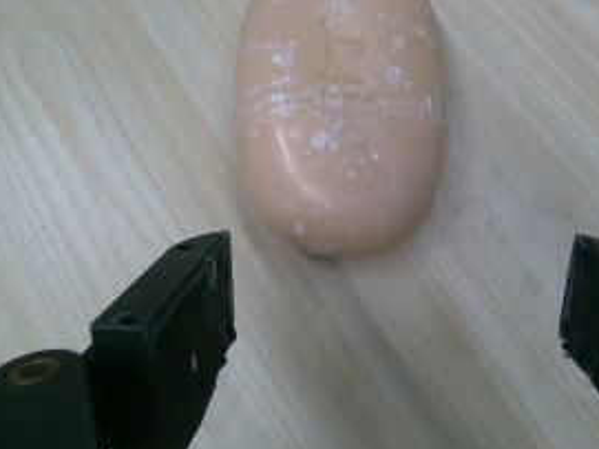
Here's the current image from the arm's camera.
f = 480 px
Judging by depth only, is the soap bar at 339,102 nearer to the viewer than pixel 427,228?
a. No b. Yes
b
